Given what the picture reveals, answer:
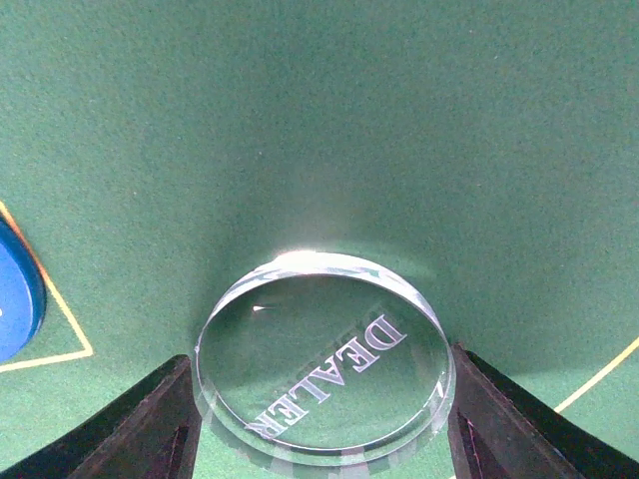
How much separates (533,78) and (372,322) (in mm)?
56

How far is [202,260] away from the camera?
0.279ft

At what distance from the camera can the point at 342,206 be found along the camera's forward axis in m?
0.078

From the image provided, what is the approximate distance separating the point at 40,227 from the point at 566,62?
0.352ft

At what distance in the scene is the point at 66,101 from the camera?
0.072m

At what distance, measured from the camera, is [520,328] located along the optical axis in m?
0.089

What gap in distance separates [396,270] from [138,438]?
0.191ft

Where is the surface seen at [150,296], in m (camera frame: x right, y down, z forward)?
(-0.039, 0.013, 0.090)

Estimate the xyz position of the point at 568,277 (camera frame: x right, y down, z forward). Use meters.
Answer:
(0.053, 0.008, 0.083)

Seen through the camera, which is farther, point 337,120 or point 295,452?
point 295,452

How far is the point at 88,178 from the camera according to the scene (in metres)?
0.078

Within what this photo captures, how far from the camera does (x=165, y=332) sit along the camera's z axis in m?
0.094

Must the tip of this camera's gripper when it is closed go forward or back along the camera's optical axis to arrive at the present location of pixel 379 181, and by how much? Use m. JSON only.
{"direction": "back", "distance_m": 0.020}

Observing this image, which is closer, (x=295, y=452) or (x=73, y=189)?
(x=73, y=189)

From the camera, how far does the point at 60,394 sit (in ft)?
0.343

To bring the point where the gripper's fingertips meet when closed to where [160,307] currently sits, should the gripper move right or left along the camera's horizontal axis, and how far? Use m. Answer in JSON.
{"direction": "left", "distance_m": 0.038}

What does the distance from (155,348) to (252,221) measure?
1.72 inches

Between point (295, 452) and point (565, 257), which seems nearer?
point (565, 257)

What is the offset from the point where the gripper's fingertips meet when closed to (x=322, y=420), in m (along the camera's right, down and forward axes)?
(0.000, 0.013, 0.003)

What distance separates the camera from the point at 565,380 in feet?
0.312

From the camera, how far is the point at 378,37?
65mm

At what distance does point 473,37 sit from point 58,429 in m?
0.142

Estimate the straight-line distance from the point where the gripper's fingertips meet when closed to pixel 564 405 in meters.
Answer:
0.062

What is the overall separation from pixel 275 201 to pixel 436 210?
32mm

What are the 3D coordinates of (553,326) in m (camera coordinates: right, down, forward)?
(0.053, 0.020, 0.088)
